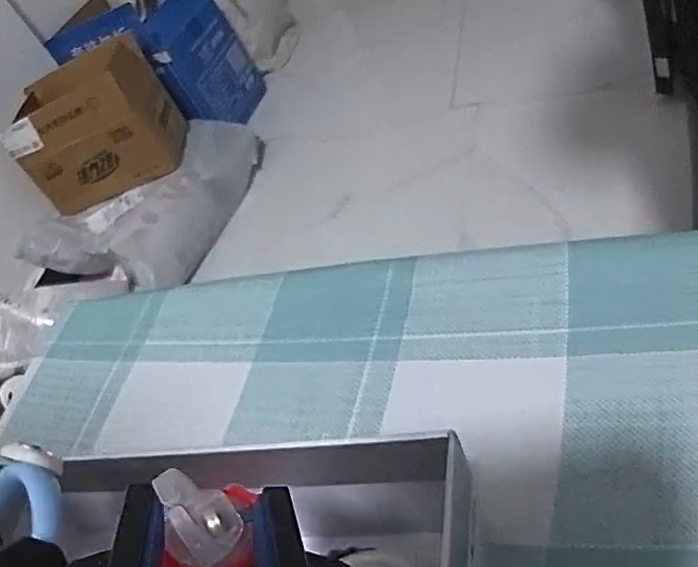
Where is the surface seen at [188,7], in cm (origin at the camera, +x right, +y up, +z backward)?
(-30.6, 57.6, -121.7)

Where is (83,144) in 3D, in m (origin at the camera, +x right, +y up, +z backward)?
(-0.442, 0.246, -1.017)

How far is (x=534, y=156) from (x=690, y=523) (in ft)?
2.793

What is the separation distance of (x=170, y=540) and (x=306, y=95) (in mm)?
1319

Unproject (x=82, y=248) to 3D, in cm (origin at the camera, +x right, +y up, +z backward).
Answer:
(-46.1, 6.6, -105.8)

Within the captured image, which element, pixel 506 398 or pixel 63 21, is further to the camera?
pixel 63 21

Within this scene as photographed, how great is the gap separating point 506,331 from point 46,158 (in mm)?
995

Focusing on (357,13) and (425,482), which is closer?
(425,482)

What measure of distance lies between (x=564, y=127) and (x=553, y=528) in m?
0.902

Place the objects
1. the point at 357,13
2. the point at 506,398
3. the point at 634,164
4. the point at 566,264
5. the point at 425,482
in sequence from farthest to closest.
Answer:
the point at 357,13 → the point at 634,164 → the point at 566,264 → the point at 506,398 → the point at 425,482

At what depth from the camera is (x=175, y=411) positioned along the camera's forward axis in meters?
0.287

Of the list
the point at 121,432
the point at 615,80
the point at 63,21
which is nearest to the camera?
the point at 121,432

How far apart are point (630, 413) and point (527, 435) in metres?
0.039

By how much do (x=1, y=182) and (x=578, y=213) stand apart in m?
0.984

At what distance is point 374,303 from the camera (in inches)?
11.40

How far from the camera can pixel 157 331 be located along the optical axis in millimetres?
330

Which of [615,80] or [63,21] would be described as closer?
[615,80]

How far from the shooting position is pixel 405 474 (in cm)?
17.6

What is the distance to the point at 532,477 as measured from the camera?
0.206 metres

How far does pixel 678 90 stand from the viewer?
92.6 centimetres

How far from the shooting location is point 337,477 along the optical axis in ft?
0.599

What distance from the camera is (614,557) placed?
177 mm

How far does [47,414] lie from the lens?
0.315m
